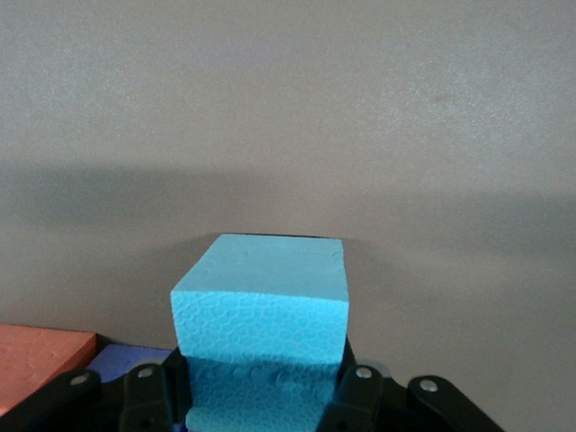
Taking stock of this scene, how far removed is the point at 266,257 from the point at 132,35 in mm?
122

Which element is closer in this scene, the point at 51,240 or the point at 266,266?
the point at 266,266

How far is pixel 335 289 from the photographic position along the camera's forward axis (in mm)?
118

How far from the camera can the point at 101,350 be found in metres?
0.19

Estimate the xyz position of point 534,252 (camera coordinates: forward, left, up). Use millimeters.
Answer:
(179, -126, -17)

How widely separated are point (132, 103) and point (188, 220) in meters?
0.06

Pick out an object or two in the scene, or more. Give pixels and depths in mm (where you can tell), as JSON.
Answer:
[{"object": "light blue block", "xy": [261, 315], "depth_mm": 114}, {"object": "purple block", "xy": [135, 360]}]

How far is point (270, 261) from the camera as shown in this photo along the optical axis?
0.456 feet

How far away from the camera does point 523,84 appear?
163 mm

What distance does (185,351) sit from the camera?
0.13m

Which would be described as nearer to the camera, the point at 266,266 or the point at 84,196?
the point at 266,266

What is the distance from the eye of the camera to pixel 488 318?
7.37 inches

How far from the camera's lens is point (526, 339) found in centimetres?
18.9

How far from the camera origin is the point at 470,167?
0.17 meters

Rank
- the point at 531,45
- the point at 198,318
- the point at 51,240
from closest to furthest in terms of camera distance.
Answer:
1. the point at 198,318
2. the point at 531,45
3. the point at 51,240

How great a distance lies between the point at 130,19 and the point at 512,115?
0.19m

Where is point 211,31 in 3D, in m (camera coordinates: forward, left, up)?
(0.162, 0.037, 0.088)

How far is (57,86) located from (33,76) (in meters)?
0.01
